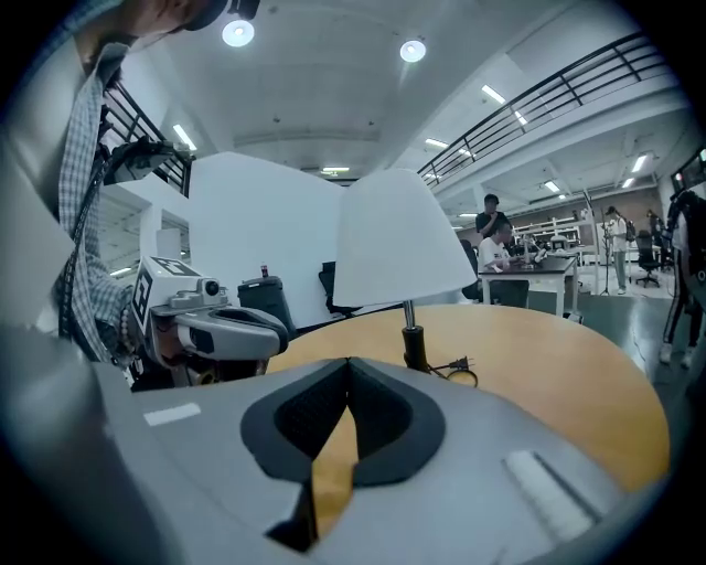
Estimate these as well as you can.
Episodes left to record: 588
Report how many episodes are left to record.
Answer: There are 588 episodes left to record.
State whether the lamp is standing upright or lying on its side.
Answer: Standing upright
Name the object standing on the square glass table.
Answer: The table is round and wooden; a lamp stands on it.
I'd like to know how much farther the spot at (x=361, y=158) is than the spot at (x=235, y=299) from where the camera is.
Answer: approx. 11.6 feet
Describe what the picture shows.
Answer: A fisheye view over a gripper shows a table lamp on a round wooden table in a large indoor workspace, with another gripper device at the left and people in the background.
